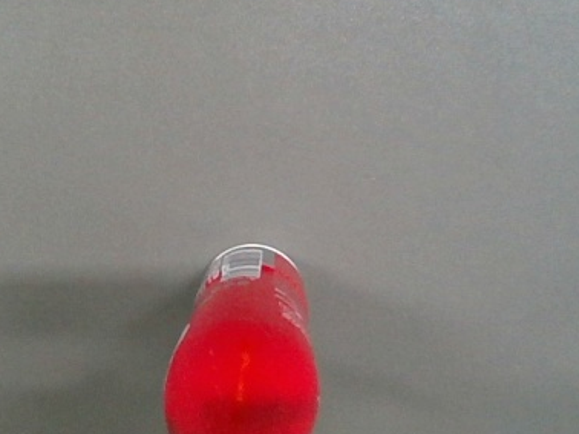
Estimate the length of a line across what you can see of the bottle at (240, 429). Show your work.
True size ≈ 3.9 cm
Edges: (169, 427), (309, 432)
Size in the image = sqrt((309 - 169)^2 + (432 - 427)^2) = 140 px
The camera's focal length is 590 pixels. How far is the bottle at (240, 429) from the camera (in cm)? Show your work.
Depth = focal length * true size / size in the image = 590 * 3.9 / 140 = 16.4 cm
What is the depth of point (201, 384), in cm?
16.1
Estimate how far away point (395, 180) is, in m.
0.287
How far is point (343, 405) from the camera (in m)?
0.316
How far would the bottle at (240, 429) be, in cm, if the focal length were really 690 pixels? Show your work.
Depth = focal length * true size / size in the image = 690 * 3.9 / 140 = 19.2 cm
